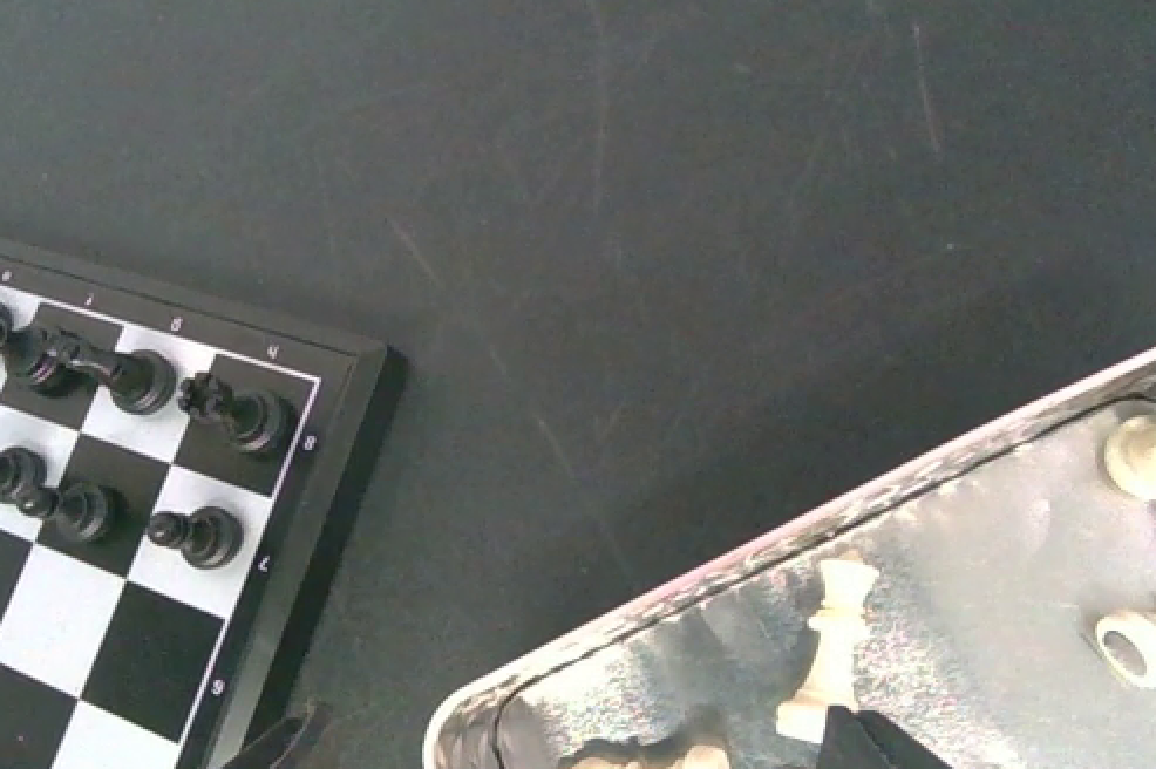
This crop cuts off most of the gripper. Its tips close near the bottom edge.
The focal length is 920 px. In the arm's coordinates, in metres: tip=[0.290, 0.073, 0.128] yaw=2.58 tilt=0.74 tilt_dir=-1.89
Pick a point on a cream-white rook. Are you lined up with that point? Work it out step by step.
Cream-white rook: at (1154, 453)
Spot straight below the gripper: (688, 725)
Offset right in the image ≈ 0.095 m
Offset up in the image ≈ 0.052 m
Image right, in the arm's axes = (cos(yaw), sin(yaw)) = (cos(2.58), sin(2.58)) = (-0.846, 0.533)
Image up, in the arm's axes = (-sin(yaw), cos(yaw)) = (-0.533, -0.846)
Move = offset right · image right + offset up · image up = 0.095 · (-0.846, 0.533) + 0.052 · (-0.533, -0.846) = (-0.108, 0.007) m
Goal = tip + move = (0.290, 0.073) + (-0.108, 0.007) = (0.182, 0.080) m
Length of the move = √((-0.108)² + 0.007²) = 0.108 m
Lined up (within 0.02 m)? 0.108 ≥ 0.02, so no
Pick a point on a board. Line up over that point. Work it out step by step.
Board: at (24, 688)
Spot straight below the gripper: (688, 725)
Offset right in the image ≈ -0.167 m
Offset up in the image ≈ 0.007 m
Image right, in the arm's axes = (cos(yaw), sin(yaw)) = (cos(2.58), sin(2.58)) = (-0.846, 0.533)
Image up, in the arm's axes = (-sin(yaw), cos(yaw)) = (-0.533, -0.846)
Move = offset right · image right + offset up · image up = -0.167 · (-0.846, 0.533) + 0.007 · (-0.533, -0.846) = (0.138, -0.095) m
Goal = tip + move = (0.290, 0.073) + (0.138, -0.095) = (0.428, -0.022) m
Length of the move = √(0.138² + (-0.095)²) = 0.168 m
Lined up already (within 0.02 m)? 0.168 ≥ 0.02, so no
